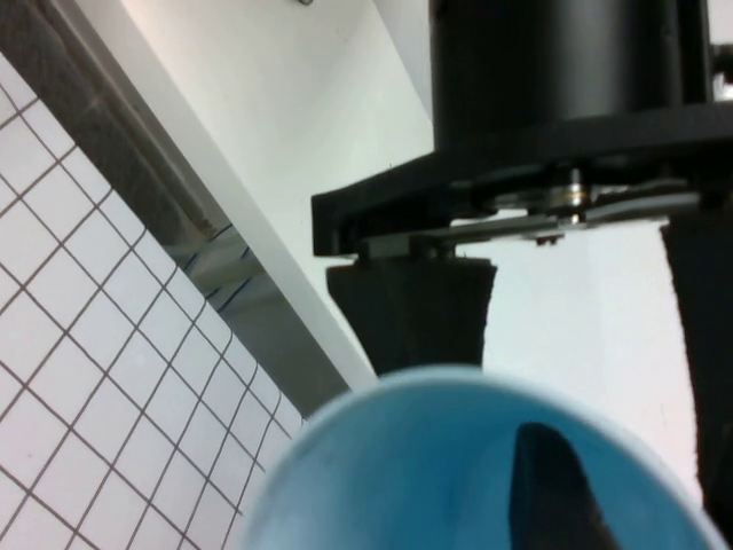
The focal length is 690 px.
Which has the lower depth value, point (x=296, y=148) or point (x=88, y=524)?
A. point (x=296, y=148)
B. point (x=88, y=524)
B
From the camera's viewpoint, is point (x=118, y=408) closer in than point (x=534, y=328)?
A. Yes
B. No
A
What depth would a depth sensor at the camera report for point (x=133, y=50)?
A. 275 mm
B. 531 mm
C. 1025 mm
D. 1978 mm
B
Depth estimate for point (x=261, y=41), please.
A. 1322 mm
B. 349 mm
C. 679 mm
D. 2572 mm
C
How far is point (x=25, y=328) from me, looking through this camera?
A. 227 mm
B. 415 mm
B
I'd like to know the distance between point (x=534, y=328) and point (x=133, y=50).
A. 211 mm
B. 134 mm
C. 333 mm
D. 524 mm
D
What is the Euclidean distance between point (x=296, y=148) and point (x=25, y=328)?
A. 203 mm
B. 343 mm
B
